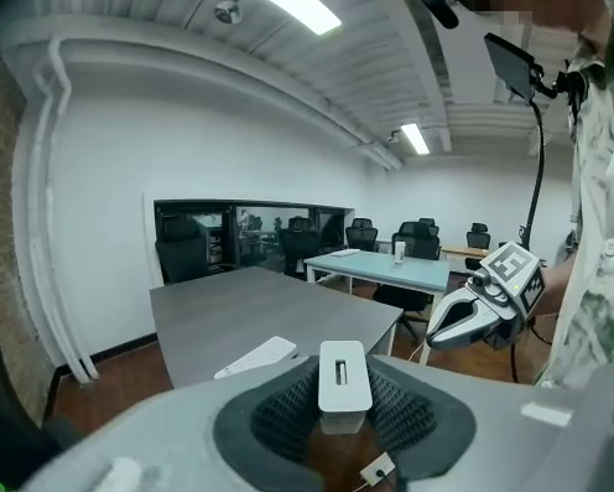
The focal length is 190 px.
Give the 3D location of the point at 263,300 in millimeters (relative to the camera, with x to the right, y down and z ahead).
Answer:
(-202, 241, 818)

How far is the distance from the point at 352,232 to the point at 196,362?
2520 mm

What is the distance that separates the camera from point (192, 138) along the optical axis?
1.56 m

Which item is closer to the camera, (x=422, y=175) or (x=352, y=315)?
(x=352, y=315)

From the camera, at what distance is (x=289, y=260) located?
2.10m

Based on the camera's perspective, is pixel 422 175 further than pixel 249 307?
Yes

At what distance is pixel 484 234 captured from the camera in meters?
2.28

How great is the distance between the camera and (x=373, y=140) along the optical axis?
2595 mm

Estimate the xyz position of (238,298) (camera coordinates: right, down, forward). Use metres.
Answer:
(-0.327, 0.237, 0.845)

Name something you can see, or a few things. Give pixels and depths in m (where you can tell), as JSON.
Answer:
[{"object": "strip", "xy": [255, 356], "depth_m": 0.422}, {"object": "small white charger", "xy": [343, 374]}]

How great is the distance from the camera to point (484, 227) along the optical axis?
2.31 metres

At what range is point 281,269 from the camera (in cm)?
268.3

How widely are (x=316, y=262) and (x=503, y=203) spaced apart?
347.2cm

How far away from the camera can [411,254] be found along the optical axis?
5.335 feet

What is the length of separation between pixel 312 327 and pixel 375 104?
2996 mm

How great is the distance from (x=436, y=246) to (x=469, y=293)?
1.60 metres

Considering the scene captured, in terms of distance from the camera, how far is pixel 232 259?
2160 millimetres

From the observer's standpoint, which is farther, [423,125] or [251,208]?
[423,125]
